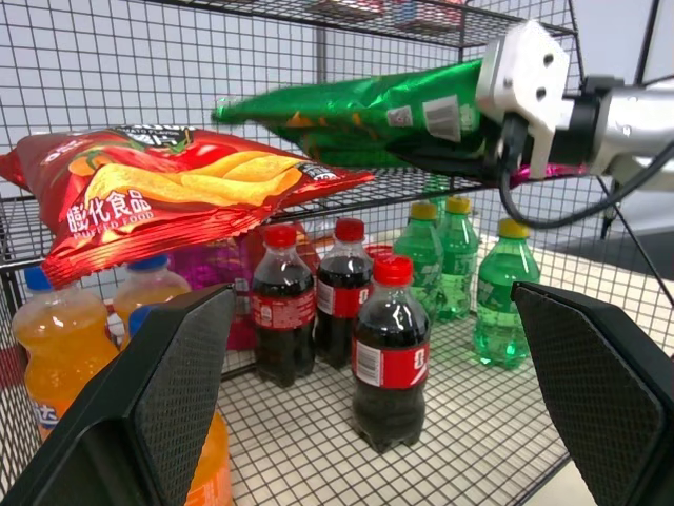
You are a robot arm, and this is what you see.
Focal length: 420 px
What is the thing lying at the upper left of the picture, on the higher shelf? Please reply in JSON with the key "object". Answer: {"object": "red snack bag"}
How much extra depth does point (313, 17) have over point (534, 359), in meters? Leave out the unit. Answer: 0.293
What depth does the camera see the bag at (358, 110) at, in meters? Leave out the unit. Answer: 0.273
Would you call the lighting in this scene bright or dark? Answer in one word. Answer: Bright
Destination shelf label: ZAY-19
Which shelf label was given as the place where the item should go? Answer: The item should go to the shelf labelled ZAY-19.
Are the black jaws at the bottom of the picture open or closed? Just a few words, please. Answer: They are open.
